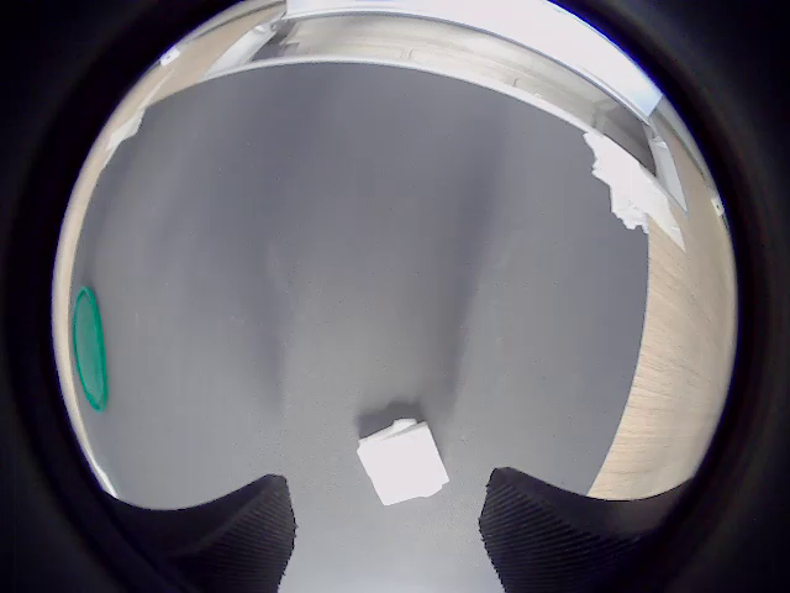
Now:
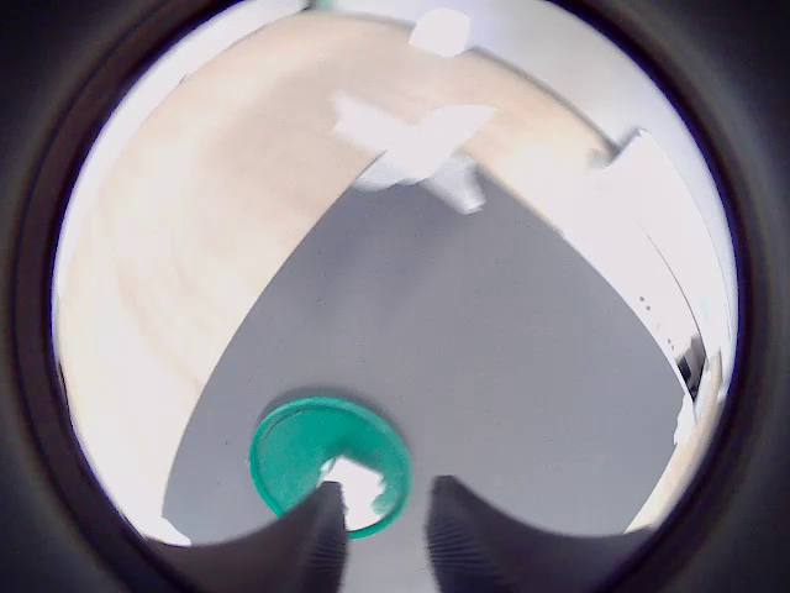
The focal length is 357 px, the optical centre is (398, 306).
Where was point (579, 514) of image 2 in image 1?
[304, 395]
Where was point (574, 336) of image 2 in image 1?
[188, 131]
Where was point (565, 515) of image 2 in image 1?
[261, 391]
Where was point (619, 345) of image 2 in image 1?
[262, 96]
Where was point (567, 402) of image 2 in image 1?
[179, 193]
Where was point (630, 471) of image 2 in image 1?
[439, 281]
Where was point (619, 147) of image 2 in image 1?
out of view
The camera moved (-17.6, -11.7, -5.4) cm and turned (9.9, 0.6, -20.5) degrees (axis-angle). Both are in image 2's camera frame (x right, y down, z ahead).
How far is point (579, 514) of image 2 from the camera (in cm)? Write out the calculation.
Match in image 1: (304, 395)
Lens distortion: too large to triangulate
Depth by eye ≈ 15.9 cm
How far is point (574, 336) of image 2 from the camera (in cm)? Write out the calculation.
Match in image 1: (188, 131)
Lens distortion: too large to triangulate
Depth by eye ≈ 18.1 cm
